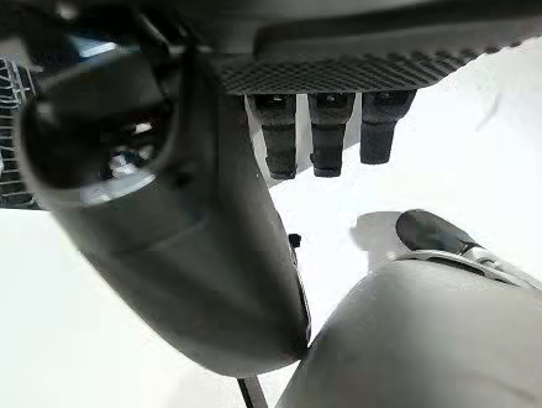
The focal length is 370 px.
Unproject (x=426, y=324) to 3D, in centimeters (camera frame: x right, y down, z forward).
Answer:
(3.4, 2.6, 7.8)

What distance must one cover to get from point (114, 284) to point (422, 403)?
53mm

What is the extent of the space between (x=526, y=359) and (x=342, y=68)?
0.214ft

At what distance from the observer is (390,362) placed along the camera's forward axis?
66mm

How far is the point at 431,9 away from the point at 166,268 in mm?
50

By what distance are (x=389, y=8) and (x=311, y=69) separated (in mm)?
20

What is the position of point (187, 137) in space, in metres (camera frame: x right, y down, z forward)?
(-0.011, -0.008, 0.050)

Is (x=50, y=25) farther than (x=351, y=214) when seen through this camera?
No

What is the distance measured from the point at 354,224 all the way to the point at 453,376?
1.859 feet

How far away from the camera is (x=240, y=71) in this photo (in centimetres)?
6.5

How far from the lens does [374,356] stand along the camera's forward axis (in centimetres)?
7.0

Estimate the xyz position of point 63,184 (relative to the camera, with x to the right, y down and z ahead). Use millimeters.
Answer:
(-26, -2, 50)

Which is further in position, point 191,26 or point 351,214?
point 351,214

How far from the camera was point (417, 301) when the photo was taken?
3.46 inches

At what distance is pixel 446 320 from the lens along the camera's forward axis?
0.261 feet

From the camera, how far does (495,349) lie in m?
0.071

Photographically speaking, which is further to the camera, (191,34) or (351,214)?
(351,214)

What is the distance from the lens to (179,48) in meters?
0.052

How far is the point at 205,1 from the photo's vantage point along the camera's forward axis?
47 mm

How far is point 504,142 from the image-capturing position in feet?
1.777

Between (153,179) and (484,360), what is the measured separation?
0.221ft
